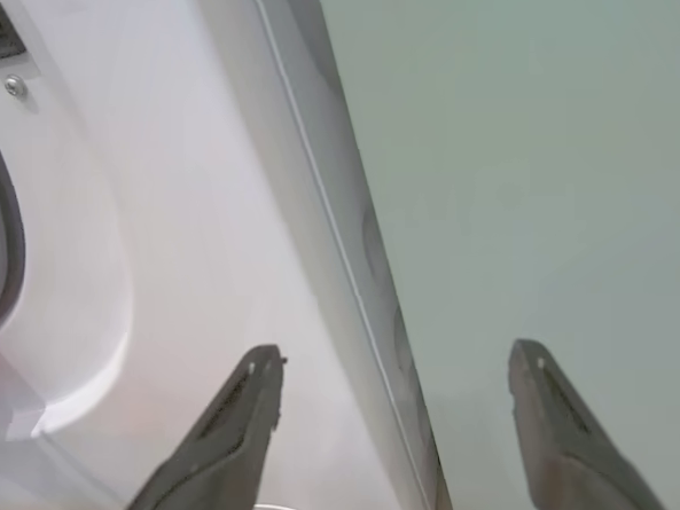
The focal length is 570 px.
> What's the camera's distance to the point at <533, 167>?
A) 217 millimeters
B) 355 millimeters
A
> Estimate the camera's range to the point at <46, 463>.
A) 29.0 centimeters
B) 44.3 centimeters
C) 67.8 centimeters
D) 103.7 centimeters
B
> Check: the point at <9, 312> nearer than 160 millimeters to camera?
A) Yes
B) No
B
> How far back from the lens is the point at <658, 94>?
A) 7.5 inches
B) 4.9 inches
A
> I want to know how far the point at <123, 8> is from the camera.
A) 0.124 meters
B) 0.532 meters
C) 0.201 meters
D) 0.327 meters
C
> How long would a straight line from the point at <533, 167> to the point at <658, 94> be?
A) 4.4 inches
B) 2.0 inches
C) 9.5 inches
B
